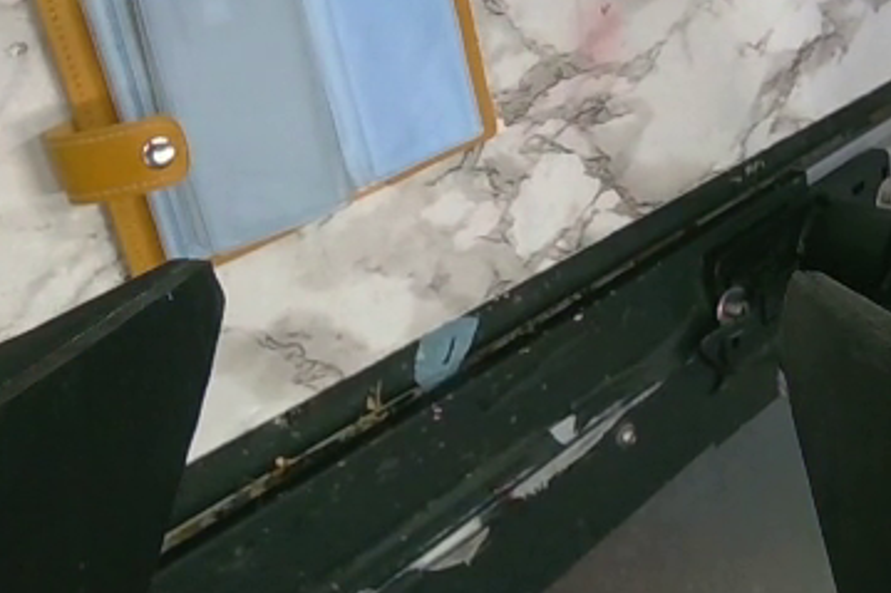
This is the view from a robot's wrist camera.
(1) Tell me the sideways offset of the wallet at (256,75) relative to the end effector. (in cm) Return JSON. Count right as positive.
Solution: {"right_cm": -8.4}
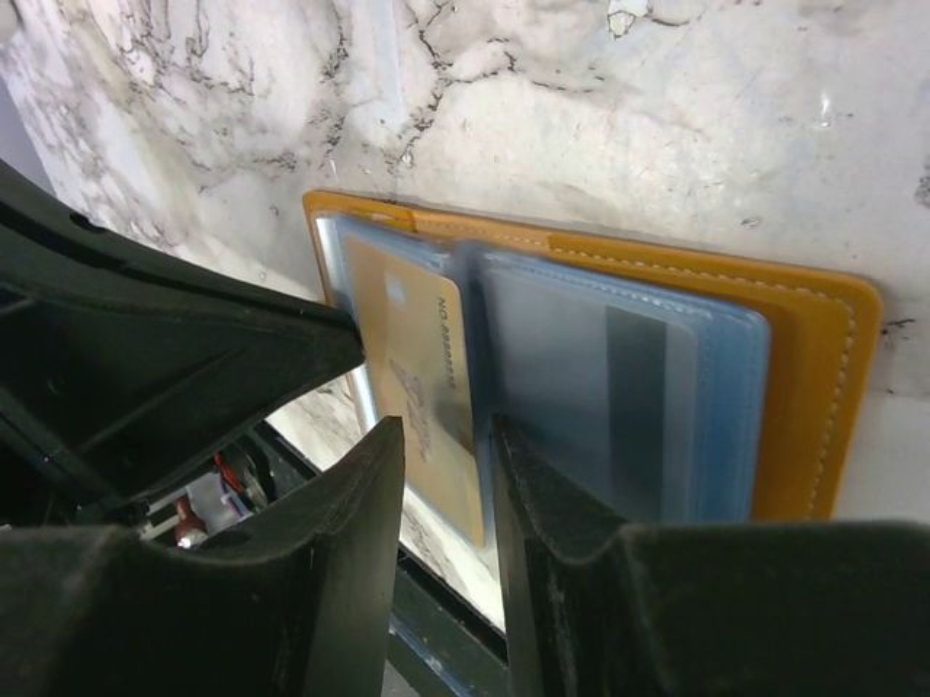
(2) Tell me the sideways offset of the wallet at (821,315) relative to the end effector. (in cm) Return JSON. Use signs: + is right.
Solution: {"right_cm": 6.0}
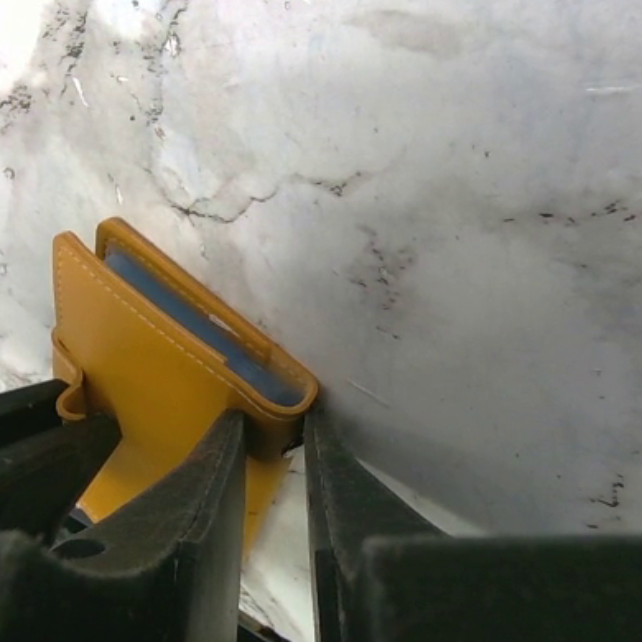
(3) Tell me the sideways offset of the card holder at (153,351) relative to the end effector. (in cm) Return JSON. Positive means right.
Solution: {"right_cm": -3.0}
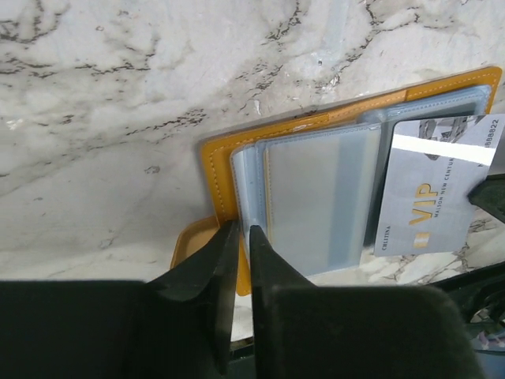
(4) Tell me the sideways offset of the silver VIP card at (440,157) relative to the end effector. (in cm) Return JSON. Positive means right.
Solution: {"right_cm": 10.1}
